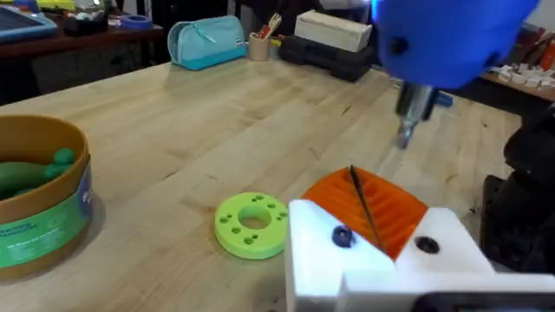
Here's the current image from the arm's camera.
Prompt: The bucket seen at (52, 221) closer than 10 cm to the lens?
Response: no

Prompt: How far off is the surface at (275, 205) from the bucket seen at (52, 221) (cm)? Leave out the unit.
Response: 21.7

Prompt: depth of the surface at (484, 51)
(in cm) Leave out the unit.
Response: 8.5

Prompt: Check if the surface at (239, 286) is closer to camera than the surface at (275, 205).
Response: yes

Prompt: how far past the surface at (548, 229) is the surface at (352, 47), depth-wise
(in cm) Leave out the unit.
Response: 41.3

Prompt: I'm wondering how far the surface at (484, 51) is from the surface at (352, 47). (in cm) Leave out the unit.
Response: 78.3

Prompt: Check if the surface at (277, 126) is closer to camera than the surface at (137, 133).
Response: no

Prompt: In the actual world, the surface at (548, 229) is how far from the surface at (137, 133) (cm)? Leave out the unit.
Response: 57.6

